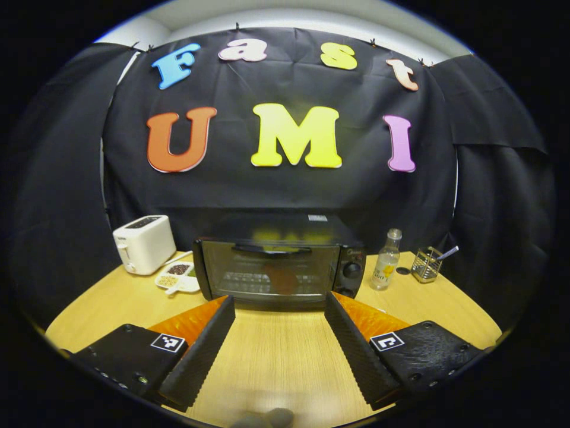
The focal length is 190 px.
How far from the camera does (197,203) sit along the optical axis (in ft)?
2.051

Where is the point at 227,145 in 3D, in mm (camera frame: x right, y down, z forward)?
(-208, -279, 622)

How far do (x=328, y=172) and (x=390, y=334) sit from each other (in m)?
0.650

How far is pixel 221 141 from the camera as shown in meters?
0.618

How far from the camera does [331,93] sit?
2.051 feet

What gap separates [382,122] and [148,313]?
105.0 cm

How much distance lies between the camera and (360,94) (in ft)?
2.042

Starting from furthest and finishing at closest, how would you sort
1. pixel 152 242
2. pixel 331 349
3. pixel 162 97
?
pixel 162 97, pixel 152 242, pixel 331 349

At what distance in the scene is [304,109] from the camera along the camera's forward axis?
63.6 cm

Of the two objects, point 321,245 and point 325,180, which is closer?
point 321,245

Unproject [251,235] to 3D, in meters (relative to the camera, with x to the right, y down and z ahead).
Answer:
(-0.061, 0.044, 0.341)

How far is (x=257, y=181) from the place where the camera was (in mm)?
644

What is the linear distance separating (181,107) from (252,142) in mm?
363

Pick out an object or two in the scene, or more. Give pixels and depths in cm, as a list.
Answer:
- food (281,280): 33.2 cm

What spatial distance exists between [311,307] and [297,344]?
114 millimetres

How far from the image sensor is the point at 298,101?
2.056 ft

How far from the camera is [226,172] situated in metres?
0.629

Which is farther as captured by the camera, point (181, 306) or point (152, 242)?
point (152, 242)
